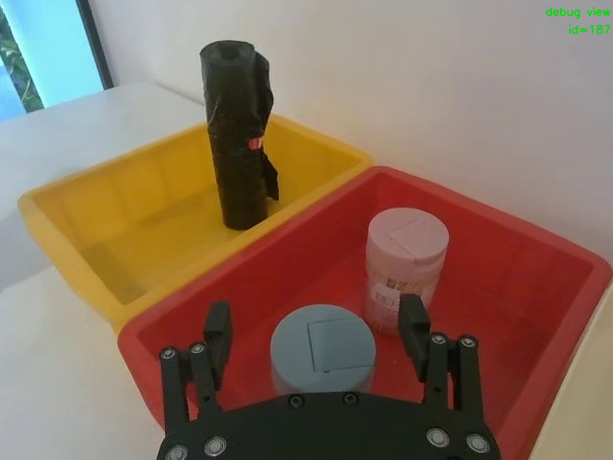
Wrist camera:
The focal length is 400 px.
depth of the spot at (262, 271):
10.4 inches
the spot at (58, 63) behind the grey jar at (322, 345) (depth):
30.5 inches
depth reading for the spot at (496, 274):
11.4 inches
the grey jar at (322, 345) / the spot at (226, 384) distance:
4.1 inches
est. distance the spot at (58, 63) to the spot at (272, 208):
35.3 inches
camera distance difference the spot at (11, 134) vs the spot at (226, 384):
10.6 inches
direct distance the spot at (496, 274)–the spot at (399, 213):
3.7 inches
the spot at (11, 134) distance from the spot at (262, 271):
18.8 inches
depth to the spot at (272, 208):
15.4 inches
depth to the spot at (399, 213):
10.2 inches
